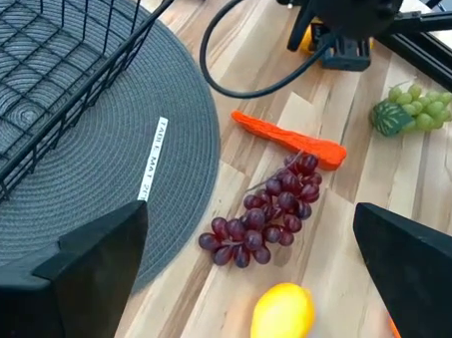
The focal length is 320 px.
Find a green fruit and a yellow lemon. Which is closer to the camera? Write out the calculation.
Green fruit: pixel (404, 99), depth ≈ 44.2 cm
Yellow lemon: pixel (284, 307), depth ≈ 28.5 cm
Compare the depths: 28.5 < 44.2
Answer: yellow lemon
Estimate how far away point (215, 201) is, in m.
0.341
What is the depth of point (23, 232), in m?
0.270
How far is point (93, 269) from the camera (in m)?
0.070
